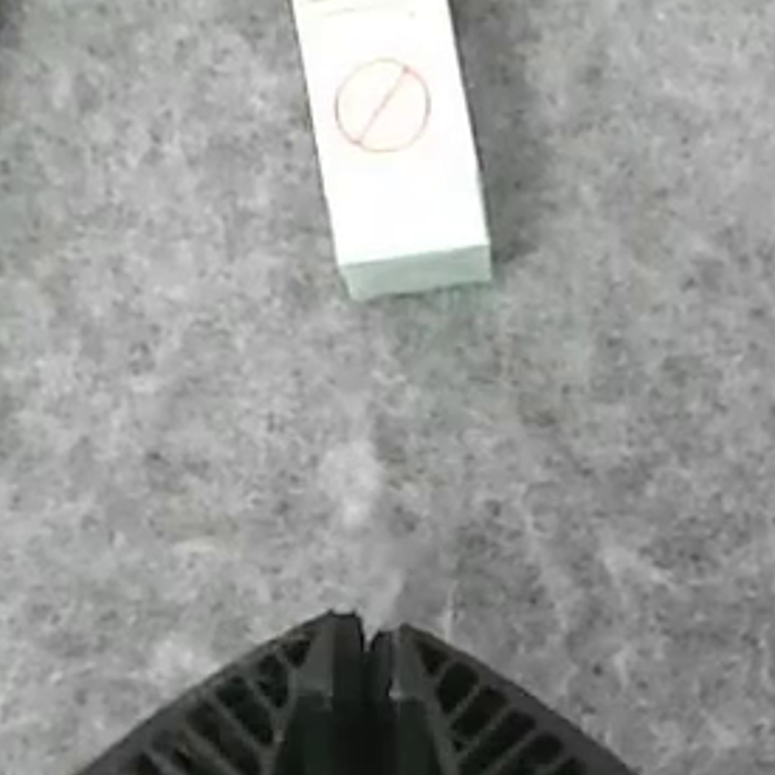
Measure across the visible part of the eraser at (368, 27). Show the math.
Real size ≈ 1.6 cm
Opposite edges: (300, 39), (450, 13)
Size in pixels = √((450 − 300)² + (39 − 13)²) = 152 px
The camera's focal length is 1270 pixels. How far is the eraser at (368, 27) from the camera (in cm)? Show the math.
Depth = focal length × real size / size in pixels = 1270 × 1.6 / 152 = 13.4 cm
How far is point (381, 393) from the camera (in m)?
0.14
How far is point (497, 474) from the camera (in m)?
0.14
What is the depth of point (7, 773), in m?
0.14
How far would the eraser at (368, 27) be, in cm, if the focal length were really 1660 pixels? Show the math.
Depth = focal length × real size / size in pixels = 1660 × 1.6 / 152 = 17.5 cm
